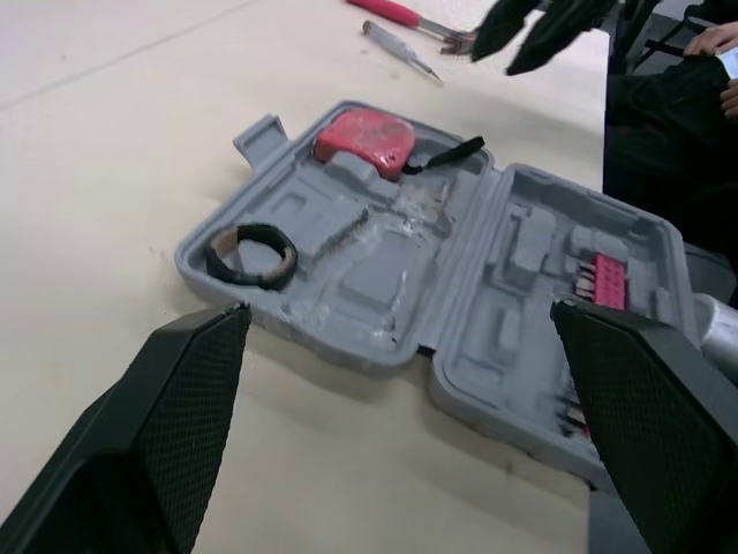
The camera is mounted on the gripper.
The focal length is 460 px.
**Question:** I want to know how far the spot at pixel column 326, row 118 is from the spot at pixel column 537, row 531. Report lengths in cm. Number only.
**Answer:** 26.4

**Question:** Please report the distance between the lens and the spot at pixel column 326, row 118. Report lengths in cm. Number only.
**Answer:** 30.9

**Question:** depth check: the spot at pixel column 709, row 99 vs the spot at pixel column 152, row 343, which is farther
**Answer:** spot at pixel column 709, row 99

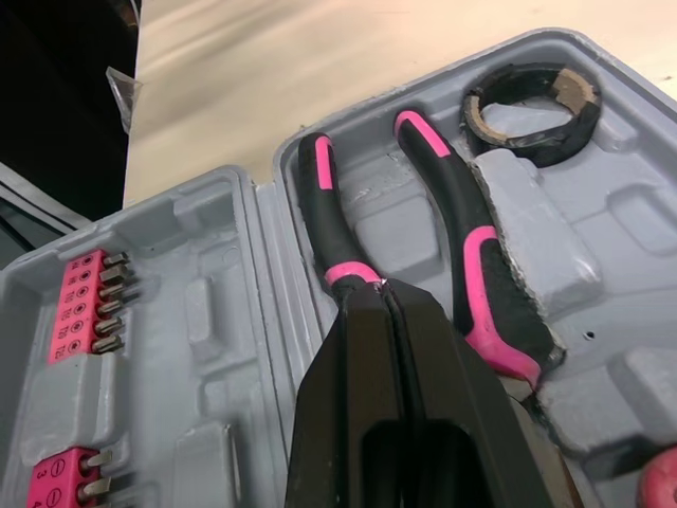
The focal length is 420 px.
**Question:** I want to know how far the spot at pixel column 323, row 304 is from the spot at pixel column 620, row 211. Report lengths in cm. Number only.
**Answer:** 9.1

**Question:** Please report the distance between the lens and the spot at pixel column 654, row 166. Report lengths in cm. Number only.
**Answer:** 12.1

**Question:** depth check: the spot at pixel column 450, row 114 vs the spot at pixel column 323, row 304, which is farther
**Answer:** spot at pixel column 450, row 114

